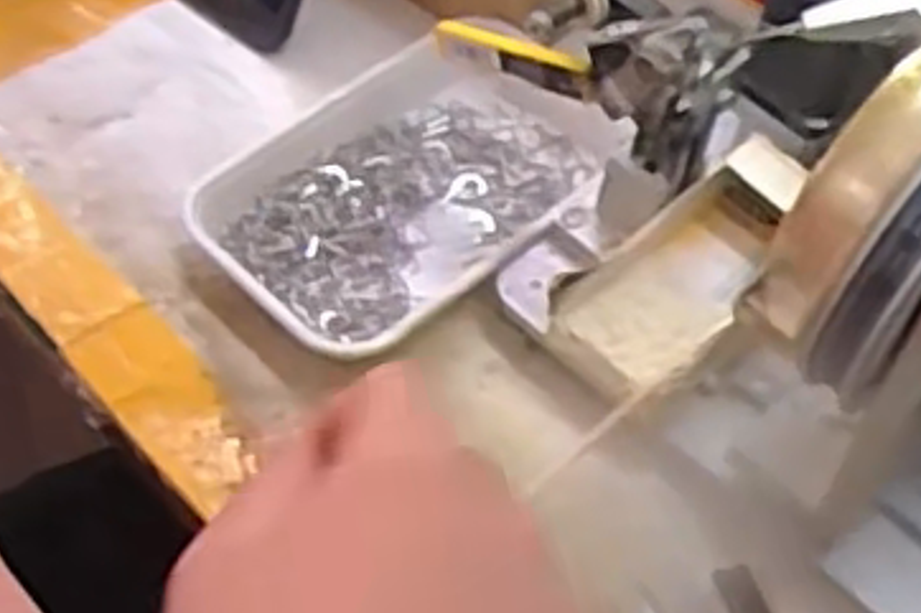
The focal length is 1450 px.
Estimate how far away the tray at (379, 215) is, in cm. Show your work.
Opposite edges: (283, 330), (594, 106)
True span ≈ 14.7 cm
Apparent span = √((594 - 283)² + (330 - 106)²) = 383 px
Depth = focal length × true span / apparent span = 1450 × 14.7 / 383 = 55.7 cm
